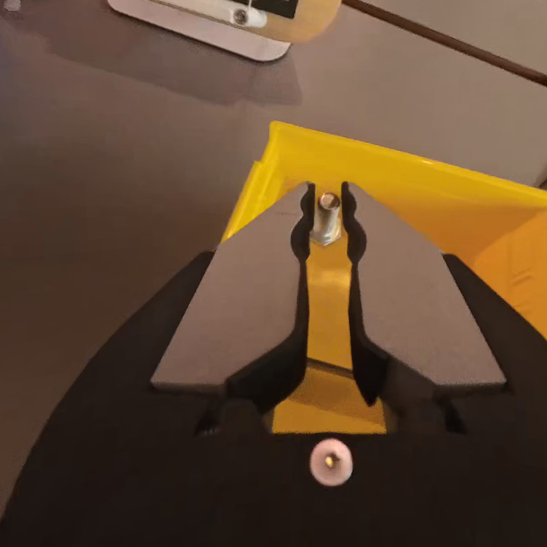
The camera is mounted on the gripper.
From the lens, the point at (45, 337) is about 315 millimeters away.
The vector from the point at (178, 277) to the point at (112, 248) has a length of 264 millimeters.
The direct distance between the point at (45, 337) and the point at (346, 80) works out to 371 millimeters.
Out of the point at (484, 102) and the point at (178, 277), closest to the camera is the point at (178, 277).
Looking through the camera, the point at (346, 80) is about 369 millimeters away.
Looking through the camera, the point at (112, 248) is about 331 millimeters away.
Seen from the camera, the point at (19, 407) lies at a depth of 303 millimeters.
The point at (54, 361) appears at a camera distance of 310 millimeters.
